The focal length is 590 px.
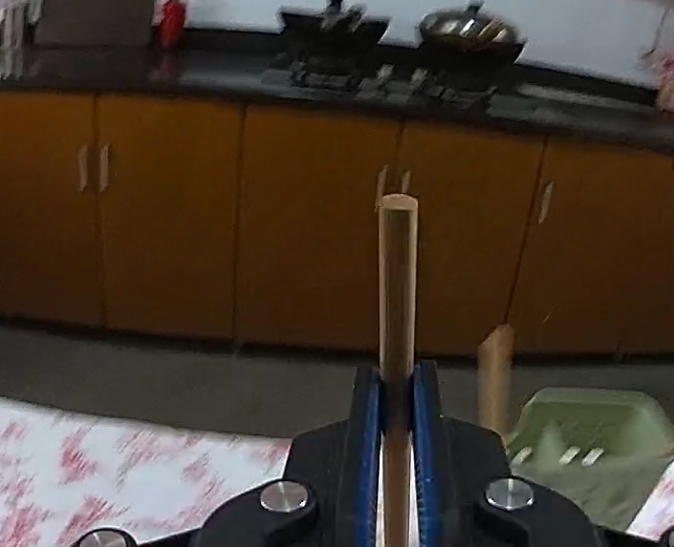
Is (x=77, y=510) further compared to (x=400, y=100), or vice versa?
(x=400, y=100)

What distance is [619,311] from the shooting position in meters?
1.631

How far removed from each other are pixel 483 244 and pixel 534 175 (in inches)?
8.99

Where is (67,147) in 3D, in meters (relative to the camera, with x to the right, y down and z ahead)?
(-0.686, -0.304, 1.357)

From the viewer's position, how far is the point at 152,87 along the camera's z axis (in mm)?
1309

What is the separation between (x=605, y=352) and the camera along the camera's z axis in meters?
1.704

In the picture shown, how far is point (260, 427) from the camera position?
1.415 metres

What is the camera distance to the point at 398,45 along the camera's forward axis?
177.3cm

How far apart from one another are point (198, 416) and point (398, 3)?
1372 millimetres

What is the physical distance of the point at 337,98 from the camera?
52.60 inches

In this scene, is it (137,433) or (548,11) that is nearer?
(137,433)

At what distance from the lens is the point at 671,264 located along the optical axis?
1563 mm

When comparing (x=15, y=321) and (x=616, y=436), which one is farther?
(x=15, y=321)

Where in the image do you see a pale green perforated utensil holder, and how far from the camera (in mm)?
(586, 444), 354 mm

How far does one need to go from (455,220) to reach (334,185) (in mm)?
323

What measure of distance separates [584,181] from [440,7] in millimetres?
769

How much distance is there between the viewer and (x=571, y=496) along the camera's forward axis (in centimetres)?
30.7

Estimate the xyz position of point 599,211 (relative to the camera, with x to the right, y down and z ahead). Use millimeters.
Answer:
(710, -164, 1483)

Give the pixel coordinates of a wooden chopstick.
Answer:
(397, 301)
